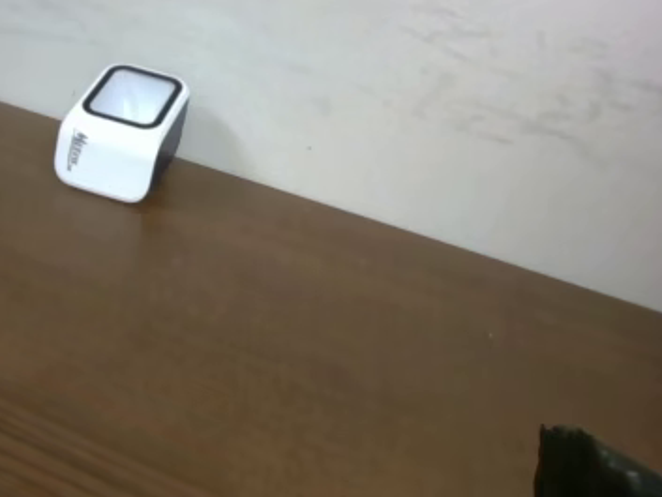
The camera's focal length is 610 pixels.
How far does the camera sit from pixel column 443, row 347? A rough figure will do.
48 centimeters

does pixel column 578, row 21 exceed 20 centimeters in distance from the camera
yes

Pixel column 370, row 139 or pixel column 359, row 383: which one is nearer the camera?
pixel column 359, row 383

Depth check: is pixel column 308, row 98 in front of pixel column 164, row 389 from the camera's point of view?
no

